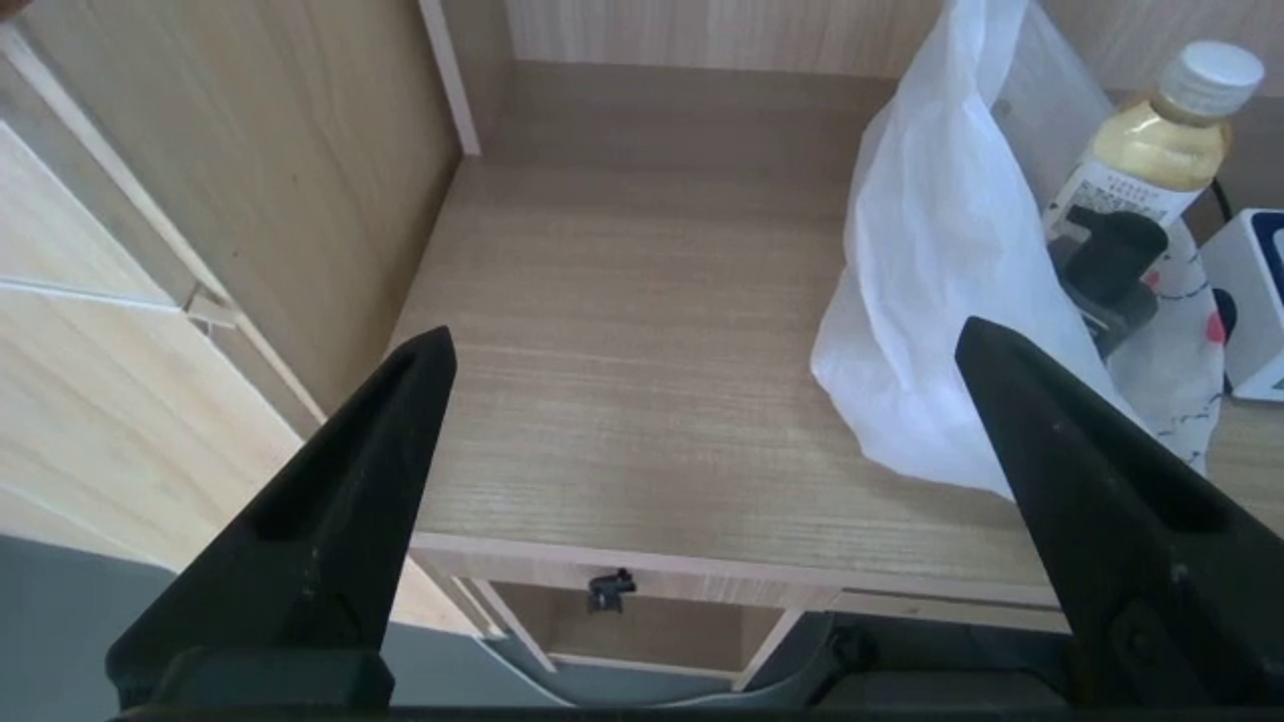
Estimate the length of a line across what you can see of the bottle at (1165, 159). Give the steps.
Real size ≈ 6.1 cm
Opposite edges: (1113, 115), (1202, 190)
Size in the image = √((1202 − 1113)² + (190 − 115)²) = 116 px
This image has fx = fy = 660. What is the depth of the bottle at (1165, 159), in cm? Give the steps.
Distance = focal length × real size ÷ size in the image = 660 × 6.1 ÷ 116 = 34.7 cm
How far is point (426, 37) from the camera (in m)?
0.486
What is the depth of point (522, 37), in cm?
61.1
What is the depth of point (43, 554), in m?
1.136
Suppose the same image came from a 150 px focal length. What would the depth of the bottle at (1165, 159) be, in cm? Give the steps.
Distance = focal length × real size ÷ size in the image = 150 × 6.1 ÷ 116 = 7.9 cm
